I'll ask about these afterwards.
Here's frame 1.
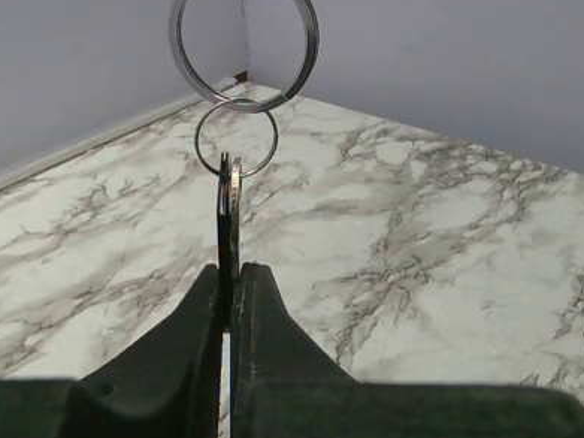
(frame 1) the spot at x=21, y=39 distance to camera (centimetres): 58.2
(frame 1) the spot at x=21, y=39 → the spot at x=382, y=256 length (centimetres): 42.3
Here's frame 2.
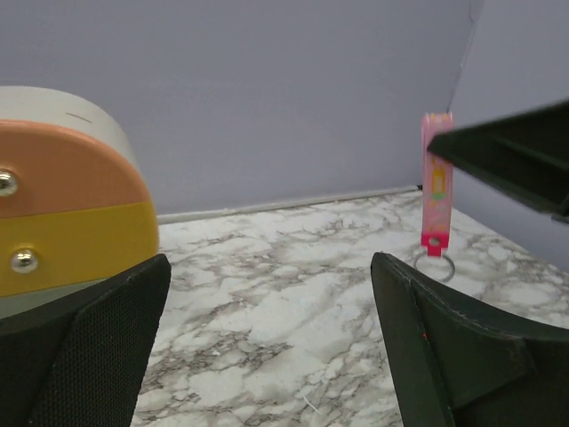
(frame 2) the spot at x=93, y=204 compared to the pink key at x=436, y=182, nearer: pink key at x=436, y=182
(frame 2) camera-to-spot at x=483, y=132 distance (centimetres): 20.9
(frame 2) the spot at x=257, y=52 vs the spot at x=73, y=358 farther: spot at x=257, y=52
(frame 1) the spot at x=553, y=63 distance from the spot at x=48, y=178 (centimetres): 53.9
